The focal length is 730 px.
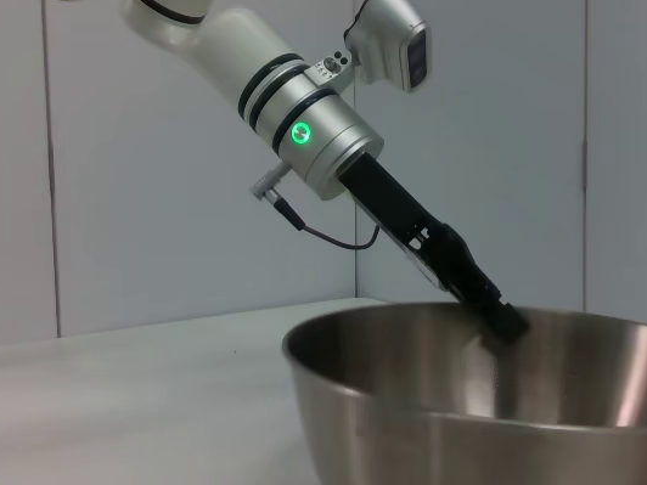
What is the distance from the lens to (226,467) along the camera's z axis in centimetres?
45.5

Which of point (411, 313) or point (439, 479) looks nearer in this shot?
point (439, 479)

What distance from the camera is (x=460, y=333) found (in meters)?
0.445

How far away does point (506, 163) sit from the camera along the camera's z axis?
0.774 metres

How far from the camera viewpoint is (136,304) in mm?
857

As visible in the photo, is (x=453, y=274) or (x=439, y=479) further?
(x=453, y=274)

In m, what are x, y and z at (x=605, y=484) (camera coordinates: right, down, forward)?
(0.098, 0.084, 0.257)

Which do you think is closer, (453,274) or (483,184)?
(453,274)

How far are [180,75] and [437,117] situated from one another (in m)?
0.302

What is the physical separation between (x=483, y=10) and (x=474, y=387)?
48.5 cm

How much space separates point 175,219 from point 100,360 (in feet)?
0.685

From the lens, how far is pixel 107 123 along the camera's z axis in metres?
0.819

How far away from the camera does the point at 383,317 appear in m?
0.444

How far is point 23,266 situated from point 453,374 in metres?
0.526

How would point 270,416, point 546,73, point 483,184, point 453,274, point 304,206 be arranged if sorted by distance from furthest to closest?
point 304,206 → point 483,184 → point 546,73 → point 270,416 → point 453,274

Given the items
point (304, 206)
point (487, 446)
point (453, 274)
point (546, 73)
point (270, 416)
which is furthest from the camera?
point (304, 206)

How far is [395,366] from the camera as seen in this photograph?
1.448ft

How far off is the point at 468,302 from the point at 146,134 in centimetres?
52.2

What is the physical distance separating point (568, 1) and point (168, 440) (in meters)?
0.523

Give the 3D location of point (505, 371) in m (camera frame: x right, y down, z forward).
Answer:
(0.108, 0.076, 0.436)

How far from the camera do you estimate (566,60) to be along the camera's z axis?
2.276 feet

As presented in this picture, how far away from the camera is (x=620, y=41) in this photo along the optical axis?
2.105 ft

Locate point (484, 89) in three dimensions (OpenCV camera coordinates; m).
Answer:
(0.175, -0.166, 0.790)
